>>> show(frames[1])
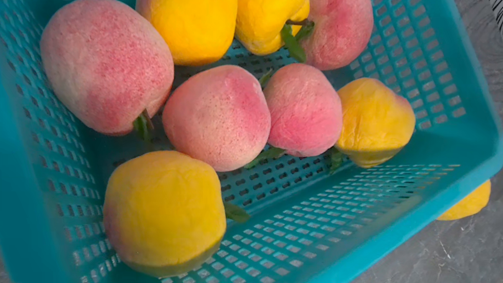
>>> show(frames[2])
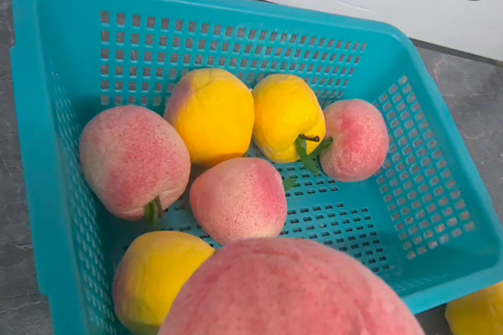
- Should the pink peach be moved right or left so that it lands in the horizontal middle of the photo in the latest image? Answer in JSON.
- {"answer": "right"}
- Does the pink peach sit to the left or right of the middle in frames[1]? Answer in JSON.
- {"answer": "left"}
